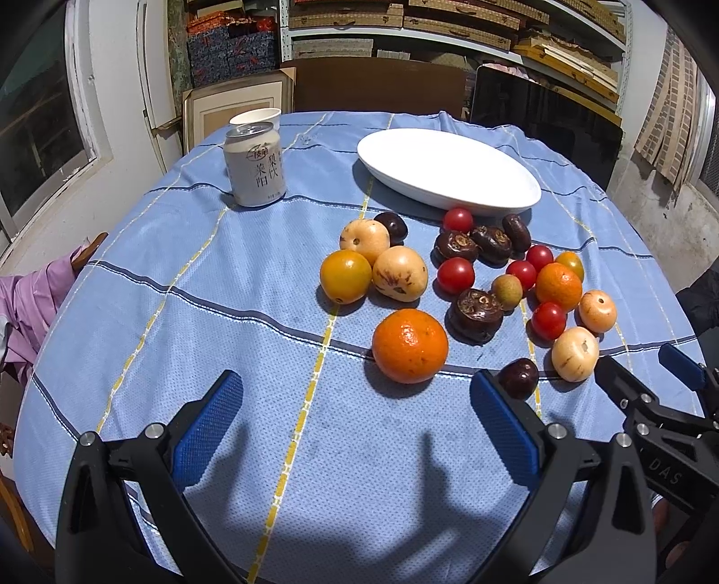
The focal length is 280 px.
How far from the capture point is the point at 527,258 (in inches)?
9.06

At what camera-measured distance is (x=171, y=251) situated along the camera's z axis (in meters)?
0.243

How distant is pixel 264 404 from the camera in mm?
155

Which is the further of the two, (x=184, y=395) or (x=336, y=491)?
(x=184, y=395)

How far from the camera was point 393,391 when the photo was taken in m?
0.165

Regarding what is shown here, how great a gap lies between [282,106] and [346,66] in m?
0.363

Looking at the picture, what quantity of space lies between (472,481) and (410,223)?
237mm

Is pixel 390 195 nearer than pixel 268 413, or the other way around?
pixel 268 413

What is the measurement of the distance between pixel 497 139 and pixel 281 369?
2.101 ft

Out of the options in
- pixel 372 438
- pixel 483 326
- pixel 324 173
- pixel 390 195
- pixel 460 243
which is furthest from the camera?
pixel 324 173

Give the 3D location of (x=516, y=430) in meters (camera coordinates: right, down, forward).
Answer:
(0.049, 0.041, 0.067)

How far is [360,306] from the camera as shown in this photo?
20.7 centimetres

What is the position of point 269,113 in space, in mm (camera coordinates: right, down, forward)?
(-119, -255, 312)

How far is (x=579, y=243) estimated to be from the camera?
269 millimetres

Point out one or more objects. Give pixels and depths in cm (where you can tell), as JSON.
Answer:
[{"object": "small dark fruit", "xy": [518, 378], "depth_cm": 14.1}, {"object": "drink can", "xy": [255, 164], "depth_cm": 24.8}, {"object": "yellow fruit", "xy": [345, 276], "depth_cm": 18.6}, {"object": "white plate", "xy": [450, 169], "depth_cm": 36.0}, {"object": "paper cup", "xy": [256, 118]}]

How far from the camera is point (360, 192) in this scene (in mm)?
312

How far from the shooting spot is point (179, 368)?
16.4 cm

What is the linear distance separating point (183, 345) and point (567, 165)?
78.2 centimetres
